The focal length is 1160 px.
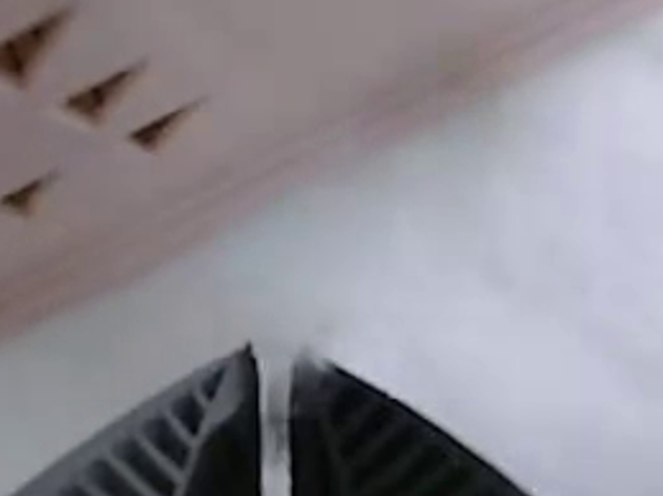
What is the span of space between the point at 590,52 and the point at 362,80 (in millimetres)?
34

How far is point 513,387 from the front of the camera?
15.8 cm

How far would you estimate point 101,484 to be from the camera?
106 mm

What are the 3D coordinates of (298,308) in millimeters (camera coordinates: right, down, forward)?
(-5, 8, 164)

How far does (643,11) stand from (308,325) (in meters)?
0.063

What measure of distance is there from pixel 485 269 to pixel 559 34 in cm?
3.4

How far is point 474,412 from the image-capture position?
0.158 meters

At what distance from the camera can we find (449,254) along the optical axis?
0.161 metres

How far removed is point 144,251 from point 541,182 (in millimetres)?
56

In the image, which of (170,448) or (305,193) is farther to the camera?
(305,193)

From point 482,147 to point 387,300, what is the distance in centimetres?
2.5

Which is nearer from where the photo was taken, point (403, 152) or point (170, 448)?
point (170, 448)

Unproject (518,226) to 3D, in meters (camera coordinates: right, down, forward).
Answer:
(0.025, -0.003, 0.160)

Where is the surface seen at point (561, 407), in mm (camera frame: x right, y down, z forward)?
(30, 21, 156)

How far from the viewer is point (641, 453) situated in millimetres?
154

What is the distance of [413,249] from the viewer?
16.3 centimetres

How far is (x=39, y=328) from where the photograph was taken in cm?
17.0

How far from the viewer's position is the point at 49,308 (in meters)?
0.168

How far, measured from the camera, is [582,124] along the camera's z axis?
16.0 centimetres
